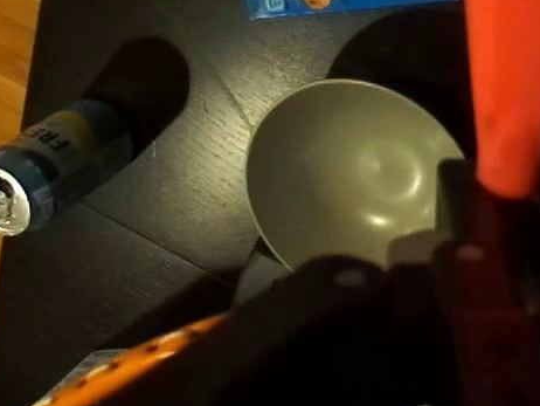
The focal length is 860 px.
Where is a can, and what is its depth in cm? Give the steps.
Pixel: (69, 152)
Endpoints: (27, 129), (72, 203)
Apparent span = sqrt((72 - 27)^2 + (203 - 129)^2) = 87 px
Real span ≈ 6.2 cm
Depth = focal length * real span / apparent span = 860 * 6.2 / 87 = 61.3 cm
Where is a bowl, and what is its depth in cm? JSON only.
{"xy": [350, 146], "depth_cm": 59.8}
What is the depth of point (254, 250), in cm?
69.8
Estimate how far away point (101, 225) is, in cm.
75.3
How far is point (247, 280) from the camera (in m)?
0.706
